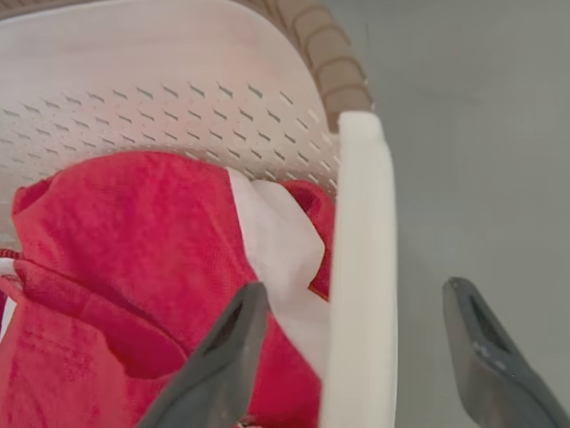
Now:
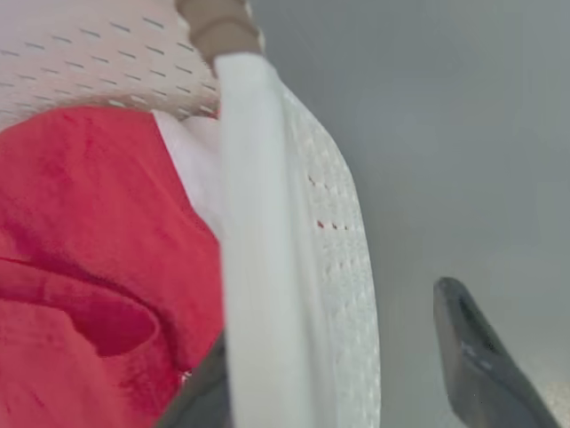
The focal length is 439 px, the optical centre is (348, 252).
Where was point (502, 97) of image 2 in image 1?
[517, 207]
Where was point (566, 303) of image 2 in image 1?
[563, 398]
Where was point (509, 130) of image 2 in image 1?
[521, 235]
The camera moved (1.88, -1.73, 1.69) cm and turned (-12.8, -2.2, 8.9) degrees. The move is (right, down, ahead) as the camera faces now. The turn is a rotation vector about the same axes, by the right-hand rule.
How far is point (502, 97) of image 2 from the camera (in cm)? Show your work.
Match in image 1: (517, 207)
Lens distortion: small
Corrected for the turn = (517, 207) rotated by (12.8, 2.2, -8.9) degrees = (529, 73)
Parallax in x = 529 - 502 = 27 px
Pixels from centre = 529 - 348 = 181 px
Depth = (focal length · move right - pixels from centre · move ahead) / parallax = (439 · 1.88 - 181 · 1.69) / 27 = (825.32 - 305.89) / 27 = 519.43 / 27 = 19.2 cm
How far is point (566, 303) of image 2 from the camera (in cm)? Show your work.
Match in image 1: (563, 398)
Lens distortion: small
Corrected for the turn = (563, 398) rotated by (12.8, 2.2, -8.9) degrees = (588, 262)
Parallax in y = 262 - 303 = -41 px
Pixels from centre = 262 - 252 = 10 px
Depth = (focal length · move down - pixels from centre · move ahead) / parallax = (439 · (-1.73) - 10 · 1.69) / (-41) = (-759.47 - 16.9) / (-41) = -776.37 / (-41) = 18.9 cm
